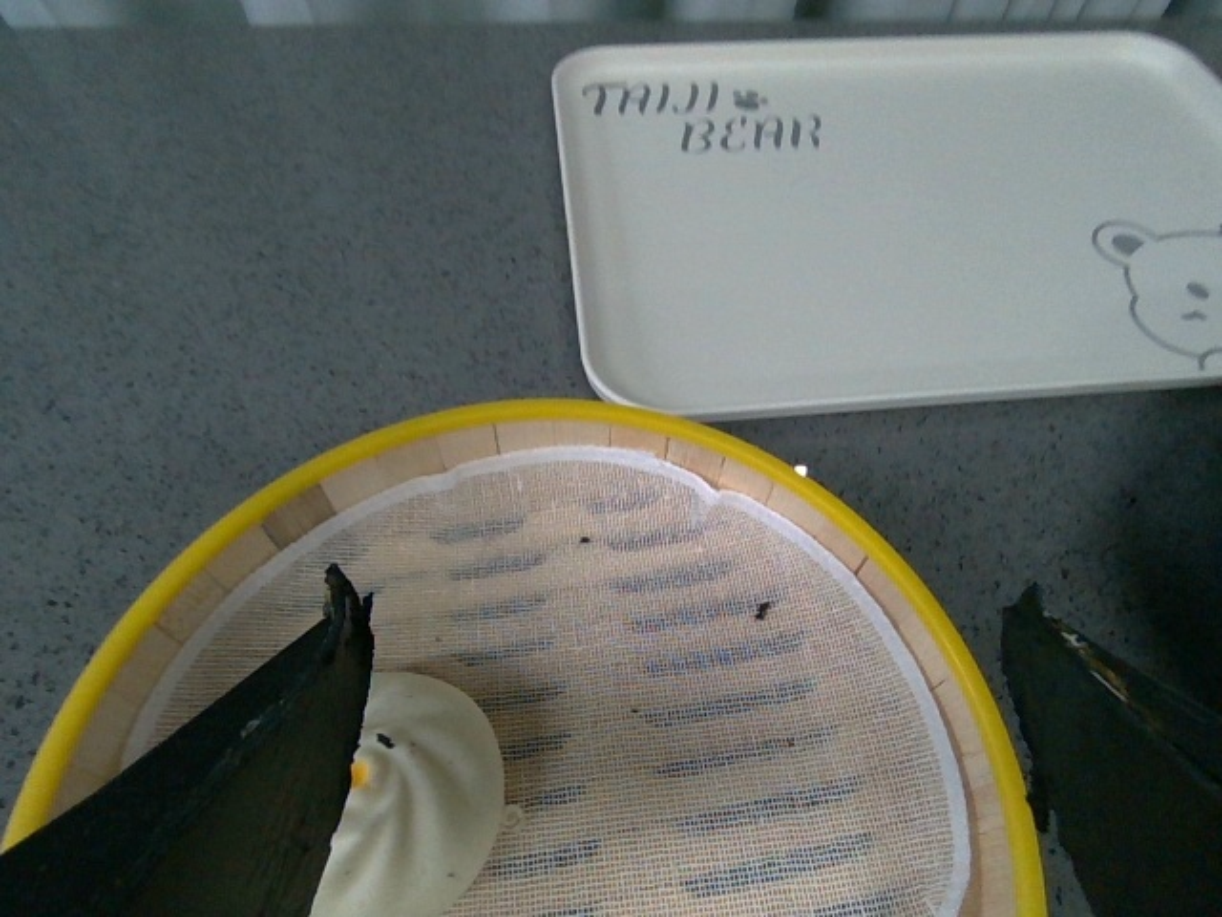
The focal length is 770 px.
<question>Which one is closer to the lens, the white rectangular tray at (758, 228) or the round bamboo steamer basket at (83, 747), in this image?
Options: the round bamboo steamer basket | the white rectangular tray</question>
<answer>the round bamboo steamer basket</answer>
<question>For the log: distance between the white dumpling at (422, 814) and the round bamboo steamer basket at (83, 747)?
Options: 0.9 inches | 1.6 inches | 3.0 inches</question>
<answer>3.0 inches</answer>
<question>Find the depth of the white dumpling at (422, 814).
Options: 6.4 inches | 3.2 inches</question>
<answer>6.4 inches</answer>
